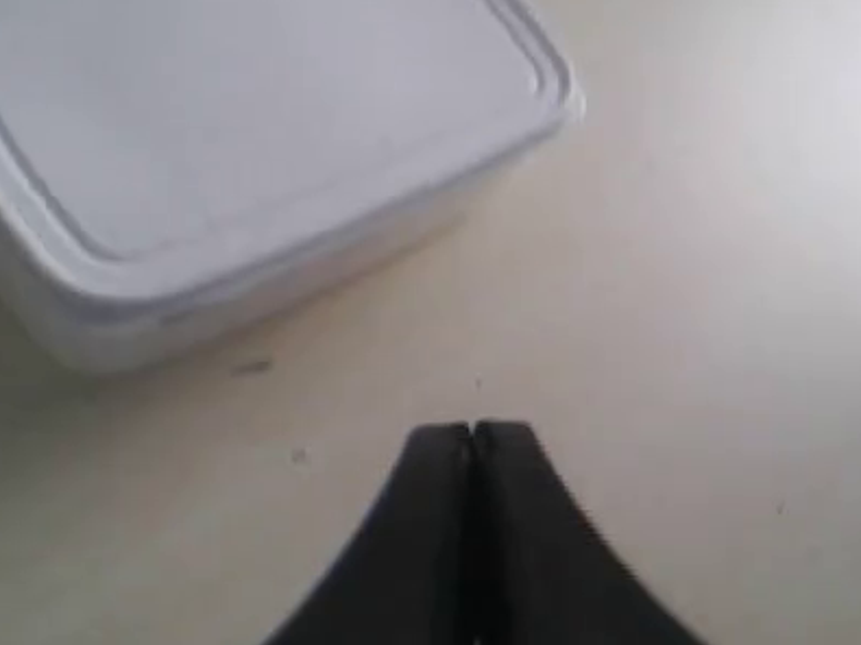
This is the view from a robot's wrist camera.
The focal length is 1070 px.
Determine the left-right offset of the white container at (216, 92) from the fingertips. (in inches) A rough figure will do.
3 in left
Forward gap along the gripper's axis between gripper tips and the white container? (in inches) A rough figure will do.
approximately 8 in
